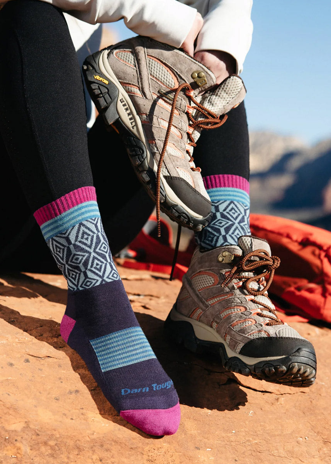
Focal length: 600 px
Q1. Find the depth of the tan hiking boot at (161, 116). In centimeters, please. No need to be exact. Say it as you would aloud.
A1. eighty-one centimetres

Q2. From this vantage point, how far off is the boot sole at (134, 136), in centimeters? No need to be exact. Say it as you would aloud.
A2. eighty centimetres

Q3. The pink sock cuff at (64, 204) — depth, in centimeters? No need to be exact. Say it as you would aloud.
A3. seventy-six centimetres

